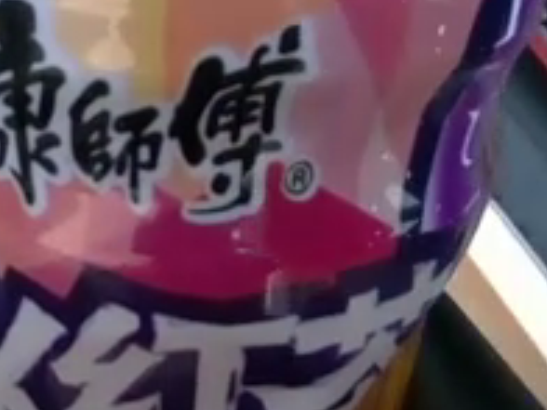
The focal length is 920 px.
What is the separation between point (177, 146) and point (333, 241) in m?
0.016

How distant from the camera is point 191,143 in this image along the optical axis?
0.067m

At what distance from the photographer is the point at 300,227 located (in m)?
0.073

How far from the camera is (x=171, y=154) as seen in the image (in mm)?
67

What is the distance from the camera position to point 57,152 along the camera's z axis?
0.066 m

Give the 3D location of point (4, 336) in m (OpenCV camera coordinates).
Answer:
(-0.023, 0.011, 0.075)

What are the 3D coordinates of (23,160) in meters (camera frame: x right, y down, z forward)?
(-0.018, -0.003, 0.067)

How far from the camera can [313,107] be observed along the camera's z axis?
6.9cm

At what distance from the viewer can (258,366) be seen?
0.078 meters

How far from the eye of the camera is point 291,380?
8.0 centimetres

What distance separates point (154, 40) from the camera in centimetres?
6.4

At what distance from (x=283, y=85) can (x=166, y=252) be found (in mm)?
15

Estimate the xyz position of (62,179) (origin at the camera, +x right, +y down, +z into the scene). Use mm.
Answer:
(-16, -2, 67)

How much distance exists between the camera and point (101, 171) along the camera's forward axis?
67 mm
